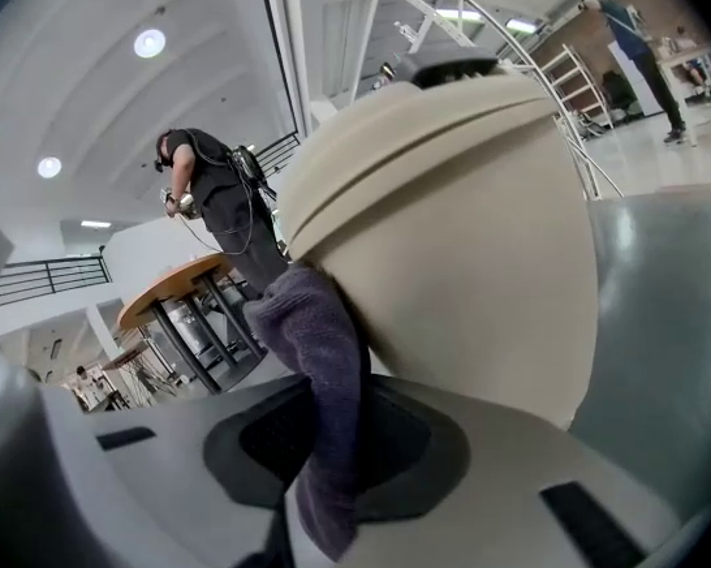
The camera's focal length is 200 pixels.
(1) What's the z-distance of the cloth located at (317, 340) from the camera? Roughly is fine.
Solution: 0.1 m
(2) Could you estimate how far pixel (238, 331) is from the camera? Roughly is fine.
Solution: 1.2 m
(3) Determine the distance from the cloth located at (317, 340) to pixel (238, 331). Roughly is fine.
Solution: 1.4 m
